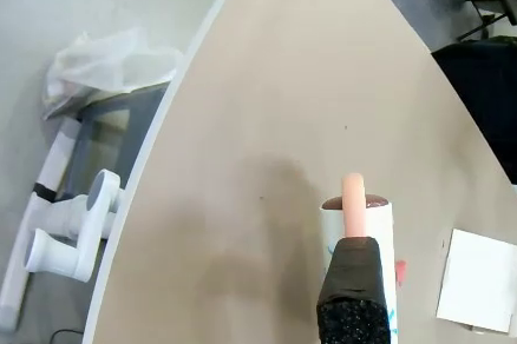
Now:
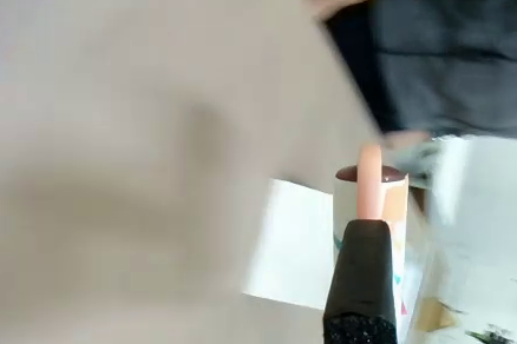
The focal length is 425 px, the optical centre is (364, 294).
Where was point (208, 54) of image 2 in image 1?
[410, 136]
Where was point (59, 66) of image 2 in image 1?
[332, 140]
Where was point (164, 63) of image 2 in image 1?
[388, 142]
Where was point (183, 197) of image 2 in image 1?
[401, 237]
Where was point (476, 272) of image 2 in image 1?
out of view
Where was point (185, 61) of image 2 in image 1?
[399, 141]
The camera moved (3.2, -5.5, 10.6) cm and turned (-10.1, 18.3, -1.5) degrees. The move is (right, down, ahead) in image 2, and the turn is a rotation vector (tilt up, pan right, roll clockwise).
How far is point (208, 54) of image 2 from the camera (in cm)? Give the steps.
In image 1: (410, 136)
Lens distortion: too large to triangulate
Depth by eye: about 22.6 cm
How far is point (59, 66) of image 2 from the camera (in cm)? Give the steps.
In image 1: (332, 140)
Lens distortion: too large to triangulate
Depth by eye: about 13.5 cm
